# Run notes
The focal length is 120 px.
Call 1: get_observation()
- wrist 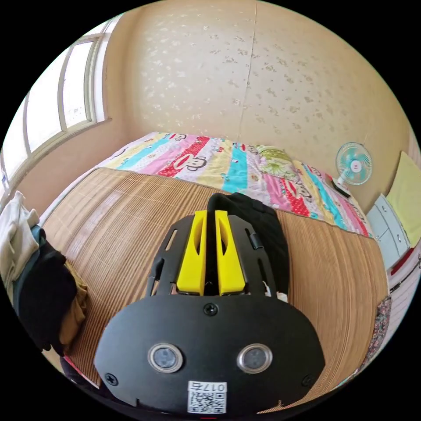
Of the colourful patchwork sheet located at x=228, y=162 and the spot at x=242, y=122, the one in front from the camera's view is the colourful patchwork sheet located at x=228, y=162.
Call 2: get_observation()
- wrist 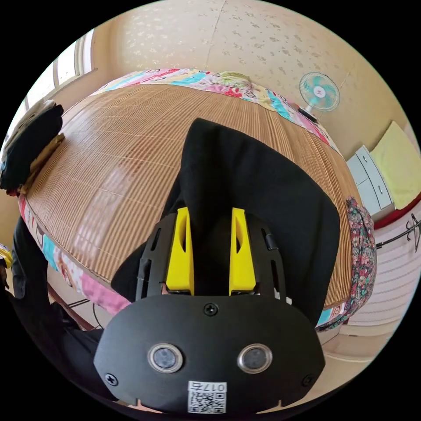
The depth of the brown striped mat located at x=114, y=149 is 22.5 cm.
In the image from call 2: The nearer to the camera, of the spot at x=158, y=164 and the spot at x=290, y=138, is the spot at x=158, y=164.
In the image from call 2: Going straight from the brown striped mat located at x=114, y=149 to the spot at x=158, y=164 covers 15.0 cm.
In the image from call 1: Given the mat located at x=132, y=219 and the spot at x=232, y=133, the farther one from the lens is the spot at x=232, y=133.
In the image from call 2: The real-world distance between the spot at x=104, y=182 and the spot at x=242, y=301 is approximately 29.0 cm.
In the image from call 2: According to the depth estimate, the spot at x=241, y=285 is 5.9 cm from the camera.
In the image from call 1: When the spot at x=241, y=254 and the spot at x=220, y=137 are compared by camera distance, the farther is the spot at x=220, y=137.
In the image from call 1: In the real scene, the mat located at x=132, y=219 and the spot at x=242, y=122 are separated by 111.1 cm, point to point.
